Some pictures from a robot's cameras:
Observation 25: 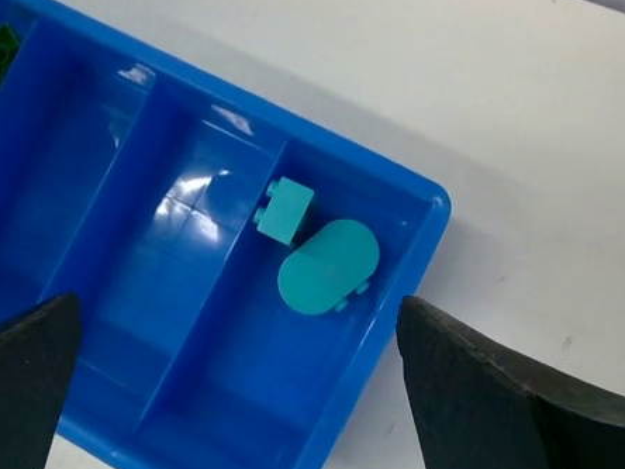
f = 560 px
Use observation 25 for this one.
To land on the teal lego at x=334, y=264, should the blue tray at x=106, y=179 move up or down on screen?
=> down
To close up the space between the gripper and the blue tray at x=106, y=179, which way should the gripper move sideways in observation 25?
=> left
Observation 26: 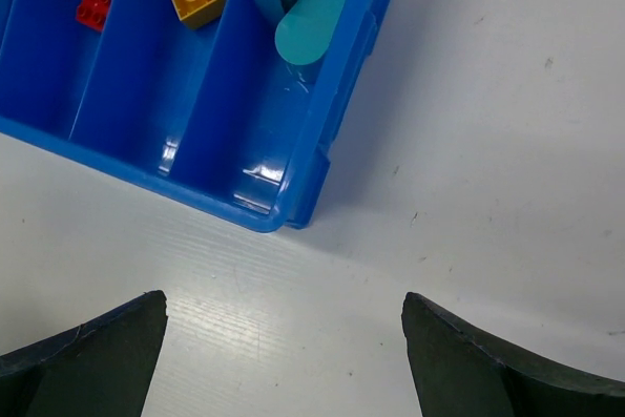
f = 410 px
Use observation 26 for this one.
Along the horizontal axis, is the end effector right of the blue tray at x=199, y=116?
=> yes
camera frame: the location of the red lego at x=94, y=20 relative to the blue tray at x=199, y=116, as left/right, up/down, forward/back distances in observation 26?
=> left by 9.6 cm, then up by 9.3 cm, then forward by 5.1 cm
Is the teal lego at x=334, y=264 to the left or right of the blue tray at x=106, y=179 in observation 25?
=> right
